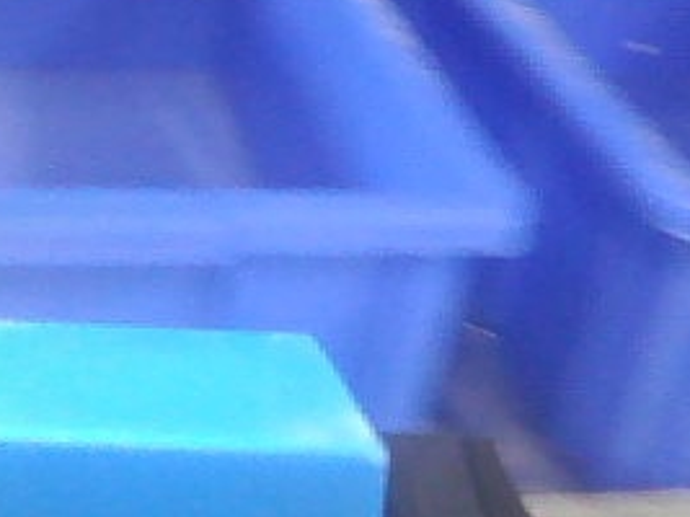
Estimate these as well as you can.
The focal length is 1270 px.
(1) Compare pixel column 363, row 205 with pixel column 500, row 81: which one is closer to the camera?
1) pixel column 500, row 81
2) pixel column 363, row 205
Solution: 2) pixel column 363, row 205
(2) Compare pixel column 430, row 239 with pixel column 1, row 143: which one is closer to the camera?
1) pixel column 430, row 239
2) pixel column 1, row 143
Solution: 1) pixel column 430, row 239
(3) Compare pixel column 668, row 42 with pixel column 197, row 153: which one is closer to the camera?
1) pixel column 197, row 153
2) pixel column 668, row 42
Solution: 1) pixel column 197, row 153
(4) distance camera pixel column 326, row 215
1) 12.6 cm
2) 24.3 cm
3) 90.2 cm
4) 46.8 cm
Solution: 4) 46.8 cm
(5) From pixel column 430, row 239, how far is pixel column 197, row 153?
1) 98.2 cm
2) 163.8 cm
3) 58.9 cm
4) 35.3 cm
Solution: 4) 35.3 cm
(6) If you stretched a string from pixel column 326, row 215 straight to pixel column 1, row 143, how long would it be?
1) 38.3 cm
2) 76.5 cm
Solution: 1) 38.3 cm
